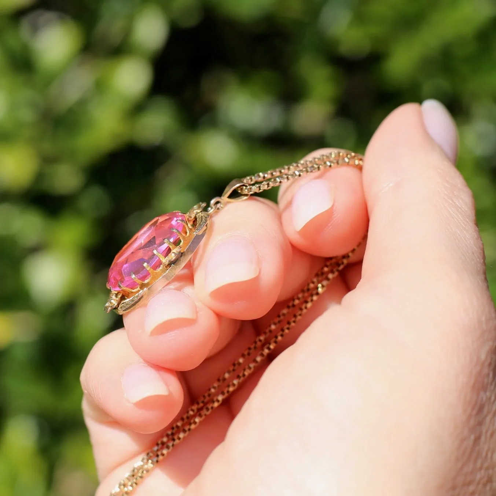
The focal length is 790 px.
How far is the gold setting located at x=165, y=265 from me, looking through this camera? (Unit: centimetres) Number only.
13.0
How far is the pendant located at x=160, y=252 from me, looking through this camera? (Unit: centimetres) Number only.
12.9
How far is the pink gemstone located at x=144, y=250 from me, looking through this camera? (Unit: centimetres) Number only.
13.0
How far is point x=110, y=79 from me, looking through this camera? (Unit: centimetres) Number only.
18.4
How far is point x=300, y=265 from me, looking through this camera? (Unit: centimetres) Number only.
13.9
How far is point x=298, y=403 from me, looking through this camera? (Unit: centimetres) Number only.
11.5
